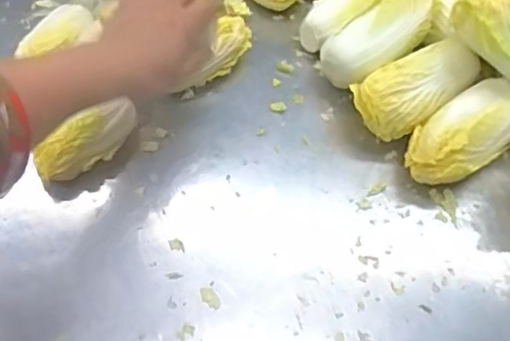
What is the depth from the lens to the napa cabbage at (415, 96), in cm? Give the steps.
Edge pixels: (362, 122), (472, 52)
Actual size parallel to the image plane ~ 13.9 cm
Apparent size = sqrt((472 - 362)**2 + (122 - 52)**2) = 130 px
Focal length ~ 570 px
Depth = focal length * actual size / apparent size = 570 * 13.9 / 130 = 60.9 cm
